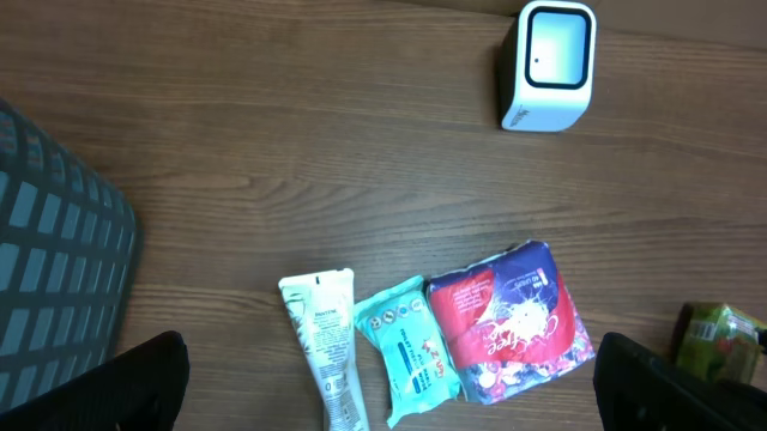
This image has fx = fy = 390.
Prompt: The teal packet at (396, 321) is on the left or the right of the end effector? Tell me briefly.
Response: From what I can see, right.

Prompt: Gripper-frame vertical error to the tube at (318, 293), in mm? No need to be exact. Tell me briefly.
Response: Shift 166 mm down.

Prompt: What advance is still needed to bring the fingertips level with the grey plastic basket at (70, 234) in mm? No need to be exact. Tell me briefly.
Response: That'd be 162 mm.

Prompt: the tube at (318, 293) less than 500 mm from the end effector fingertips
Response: Yes

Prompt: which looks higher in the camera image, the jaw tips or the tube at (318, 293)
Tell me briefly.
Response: The tube at (318, 293) is higher in the camera image.

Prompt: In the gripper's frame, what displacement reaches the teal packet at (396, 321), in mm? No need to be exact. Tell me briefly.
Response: Go 10 mm right, 192 mm down and 231 mm forward.

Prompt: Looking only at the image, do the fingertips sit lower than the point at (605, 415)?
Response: No.

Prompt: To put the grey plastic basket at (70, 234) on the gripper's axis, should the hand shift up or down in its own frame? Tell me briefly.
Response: You'd move down.

